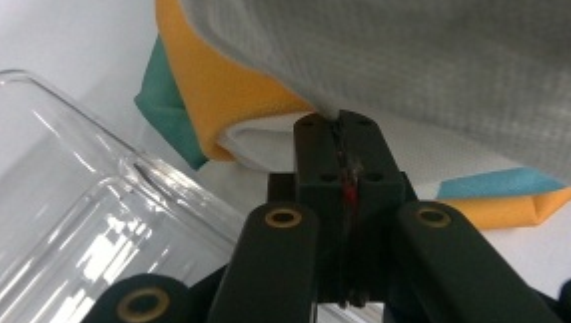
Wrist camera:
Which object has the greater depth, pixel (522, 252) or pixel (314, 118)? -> pixel (522, 252)
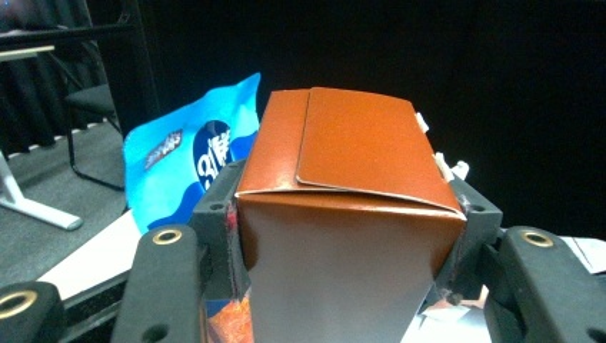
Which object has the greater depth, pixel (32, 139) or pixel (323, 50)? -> pixel (32, 139)
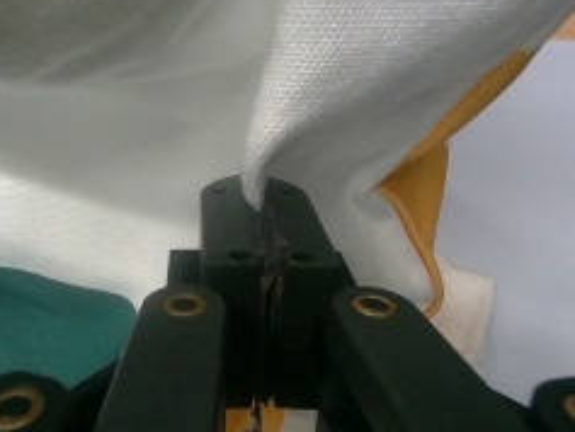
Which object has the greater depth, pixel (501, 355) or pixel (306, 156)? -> pixel (501, 355)
